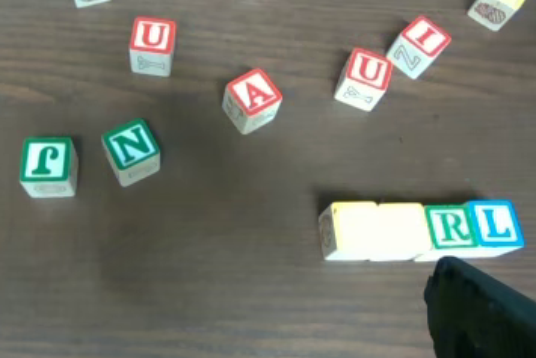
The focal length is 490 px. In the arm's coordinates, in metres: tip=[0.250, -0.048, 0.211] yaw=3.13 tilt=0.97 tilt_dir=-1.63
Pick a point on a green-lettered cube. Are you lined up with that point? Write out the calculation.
Green-lettered cube: pixel (49, 162)
Going straight down, the gripper lands at: (166, 352)
Error right in the picture ~ -0.078 m
Error up in the picture ~ 0.103 m
Picture right, in the arm's axes = (cos(yaw), sin(yaw)) = (cos(3.13), sin(3.13)) = (-1.000, 0.012)
Picture up, in the arm's axes = (-sin(yaw), cos(yaw)) = (-0.012, -1.000)
Move = error right * picture right + error up * picture up = -0.078 * (-1.000, 0.012) + 0.103 * (-0.012, -1.000) = (0.077, -0.104) m
Target = tip + move = (0.250, -0.048) + (0.077, -0.104) = (0.327, -0.152) m
Distance to move = sqrt(0.077**2 + (-0.104)**2) = 0.129 m
Lined up (within 0.02 m)? 0.129 >= 0.02, so no
